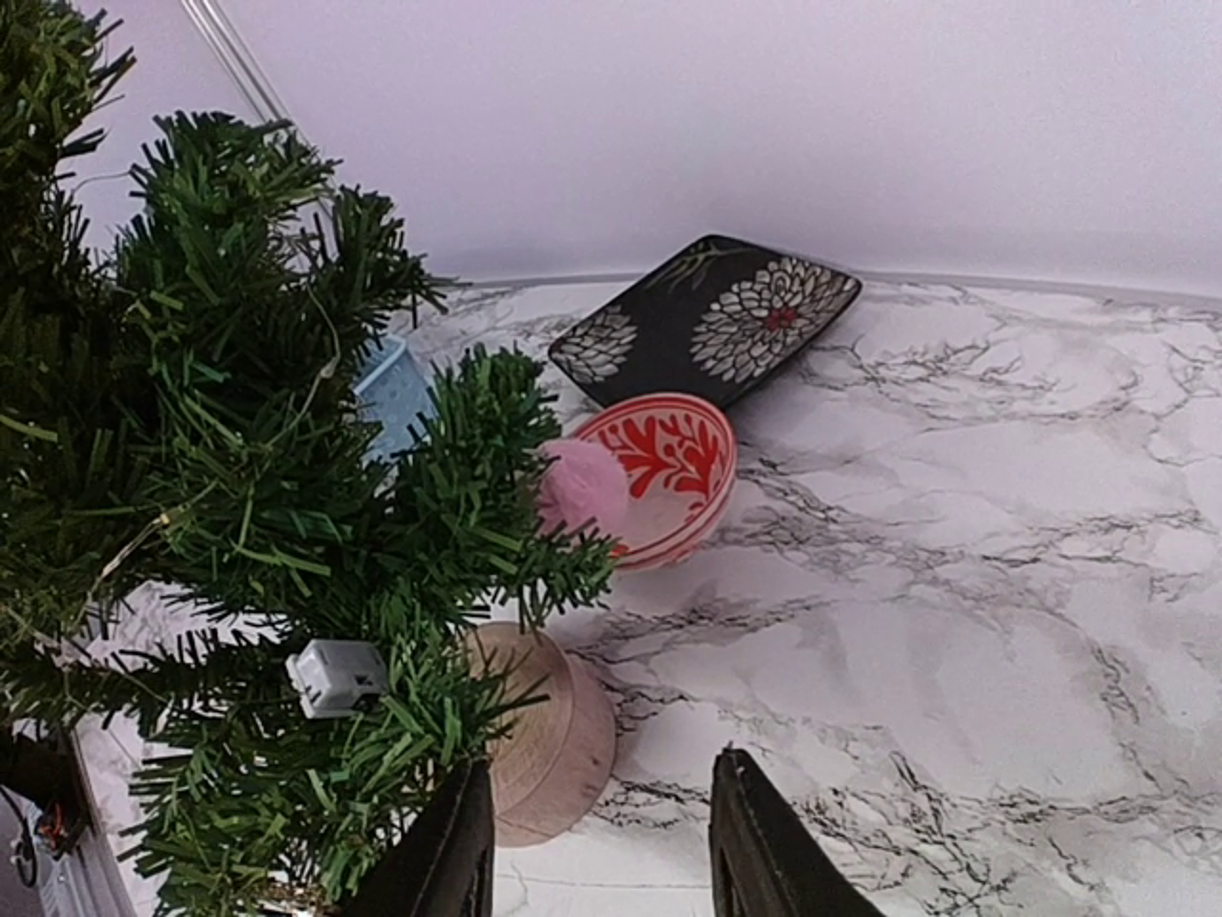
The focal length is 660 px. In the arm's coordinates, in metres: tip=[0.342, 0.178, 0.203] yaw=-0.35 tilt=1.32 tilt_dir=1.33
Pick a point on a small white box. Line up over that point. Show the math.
Small white box: pixel (340, 675)
Spot straight below the gripper: (790, 914)
Error right in the image ≈ -0.082 m
Error up in the image ≈ 0.046 m
Image right, in the arm's axes = (cos(yaw), sin(yaw)) = (cos(-0.35), sin(-0.35)) = (0.939, -0.343)
Image up, in the arm's axes = (-sin(yaw), cos(yaw)) = (0.343, 0.939)
Move = error right * image right + error up * image up = -0.082 * (0.939, -0.343) + 0.046 * (0.343, 0.939) = (-0.061, 0.071) m
New position = tip + move = (0.342, 0.178) + (-0.061, 0.071) = (0.281, 0.249) m
Distance to move = sqrt((-0.061)^2 + 0.071^2) = 0.094 m
Lined up before the move (within 0.02 m)? 0.094 >= 0.02, so no
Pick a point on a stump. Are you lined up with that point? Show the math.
Stump: pixel (550, 730)
Spot straight below the gripper: (790, 914)
Error right in the image ≈ -0.084 m
Error up in the image ≈ 0.087 m
Image right, in the arm's axes = (cos(yaw), sin(yaw)) = (cos(-0.35), sin(-0.35)) = (0.939, -0.343)
Image up, in the arm's axes = (-sin(yaw), cos(yaw)) = (0.343, 0.939)
Move = error right * image right + error up * image up = -0.084 * (0.939, -0.343) + 0.087 * (0.343, 0.939) = (-0.049, 0.111) m
New position = tip + move = (0.342, 0.178) + (-0.049, 0.111) = (0.293, 0.289) m
Distance to move = sqrt((-0.049)^2 + 0.111^2) = 0.121 m
Lined up (within 0.02 m)? 0.121 >= 0.02, so no
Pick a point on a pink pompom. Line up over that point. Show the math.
Pink pompom: pixel (581, 488)
Spot straight below the gripper: (790, 914)
Error right in the image ≈ -0.042 m
Error up in the image ≈ 0.165 m
Image right, in the arm's axes = (cos(yaw), sin(yaw)) = (cos(-0.35), sin(-0.35)) = (0.939, -0.343)
Image up, in the arm's axes = (-sin(yaw), cos(yaw)) = (0.343, 0.939)
Move = error right * image right + error up * image up = -0.042 * (0.939, -0.343) + 0.165 * (0.343, 0.939) = (0.017, 0.169) m
New position = tip + move = (0.342, 0.178) + (0.017, 0.169) = (0.359, 0.347) m
Distance to move = sqrt(0.017^2 + 0.169^2) = 0.170 m
Lined up before the move (within 0.02 m)? 0.170 >= 0.02, so no
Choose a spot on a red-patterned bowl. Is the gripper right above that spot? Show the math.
Red-patterned bowl: pixel (669, 469)
Spot straight below the gripper: (790, 914)
Error right in the image ≈ -0.024 m
Error up in the image ≈ 0.254 m
Image right, in the arm's axes = (cos(yaw), sin(yaw)) = (cos(-0.35), sin(-0.35)) = (0.939, -0.343)
Image up, in the arm's axes = (-sin(yaw), cos(yaw)) = (0.343, 0.939)
Move = error right * image right + error up * image up = -0.024 * (0.939, -0.343) + 0.254 * (0.343, 0.939) = (0.065, 0.247) m
New position = tip + move = (0.342, 0.178) + (0.065, 0.247) = (0.407, 0.425) m
Distance to move = sqrt(0.065^2 + 0.247^2) = 0.255 m
Lined up (within 0.02 m)? 0.255 >= 0.02, so no
